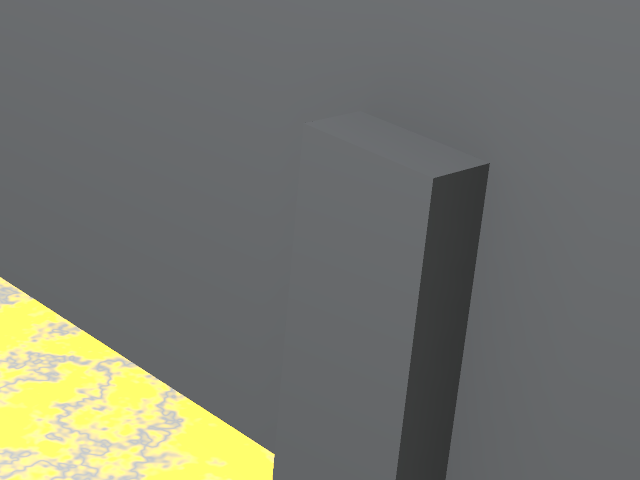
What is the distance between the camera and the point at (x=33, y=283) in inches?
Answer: The point at (x=33, y=283) sits about 25.8 in away.
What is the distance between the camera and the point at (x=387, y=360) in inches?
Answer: The point at (x=387, y=360) sits about 18.1 in away.
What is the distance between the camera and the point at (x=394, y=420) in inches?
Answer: The point at (x=394, y=420) sits about 18.3 in away.
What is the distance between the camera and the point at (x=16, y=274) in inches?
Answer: The point at (x=16, y=274) sits about 26.2 in away.
